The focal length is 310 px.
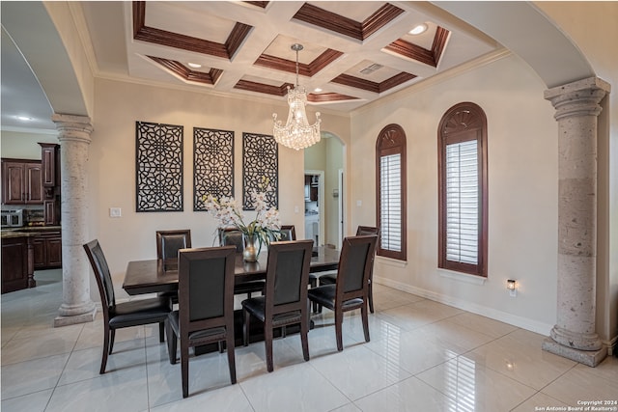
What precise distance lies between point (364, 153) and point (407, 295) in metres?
2.52

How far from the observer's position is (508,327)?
11.0 ft

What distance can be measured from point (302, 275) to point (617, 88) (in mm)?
3319

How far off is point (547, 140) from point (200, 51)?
3.79 meters

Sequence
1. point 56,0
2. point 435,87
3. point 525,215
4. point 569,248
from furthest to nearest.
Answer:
point 435,87
point 525,215
point 569,248
point 56,0

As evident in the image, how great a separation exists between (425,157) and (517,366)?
2.75m

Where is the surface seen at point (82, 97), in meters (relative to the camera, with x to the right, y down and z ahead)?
(-2.34, -1.12, 3.19)

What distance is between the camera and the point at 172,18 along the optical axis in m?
2.93

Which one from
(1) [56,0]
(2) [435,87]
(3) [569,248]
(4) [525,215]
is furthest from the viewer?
(2) [435,87]

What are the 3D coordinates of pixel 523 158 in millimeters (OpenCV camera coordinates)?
(2322, -511, 3334)

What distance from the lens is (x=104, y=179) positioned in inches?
160

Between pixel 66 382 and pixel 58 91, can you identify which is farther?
pixel 58 91

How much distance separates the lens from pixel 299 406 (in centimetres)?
210

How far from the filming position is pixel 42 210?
7.24 m

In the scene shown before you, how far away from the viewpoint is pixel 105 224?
13.4 feet

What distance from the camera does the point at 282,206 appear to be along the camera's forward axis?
5.20m

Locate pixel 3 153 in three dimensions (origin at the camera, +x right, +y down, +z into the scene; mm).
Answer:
(-6649, -1134, 6711)

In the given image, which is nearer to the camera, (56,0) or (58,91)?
(56,0)

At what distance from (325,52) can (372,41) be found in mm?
704

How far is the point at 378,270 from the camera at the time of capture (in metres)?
5.32

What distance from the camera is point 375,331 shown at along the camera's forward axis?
130 inches

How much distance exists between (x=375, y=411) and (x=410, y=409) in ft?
0.80

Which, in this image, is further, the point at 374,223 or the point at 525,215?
the point at 374,223
